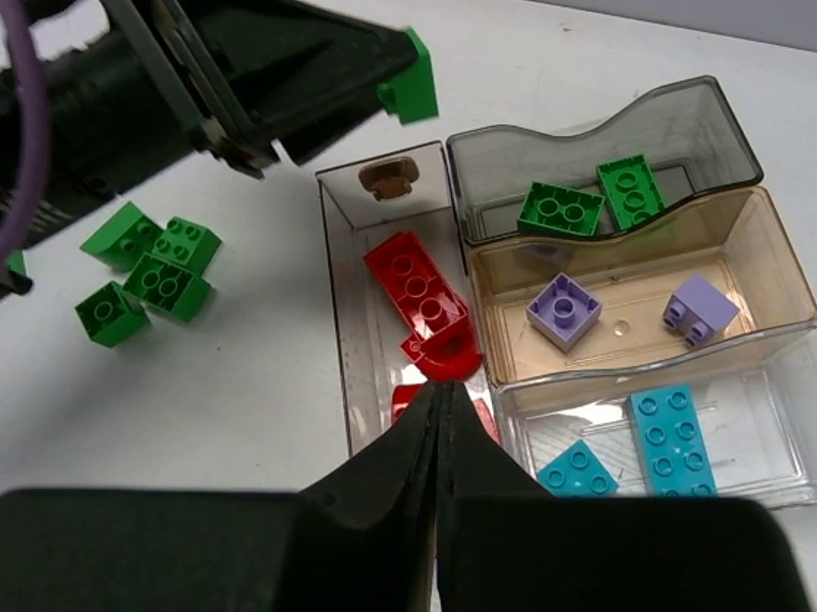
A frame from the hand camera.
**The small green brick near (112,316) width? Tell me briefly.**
It's about 38 millimetres across.

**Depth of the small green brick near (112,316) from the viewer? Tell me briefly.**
I'd estimate 386 millimetres.

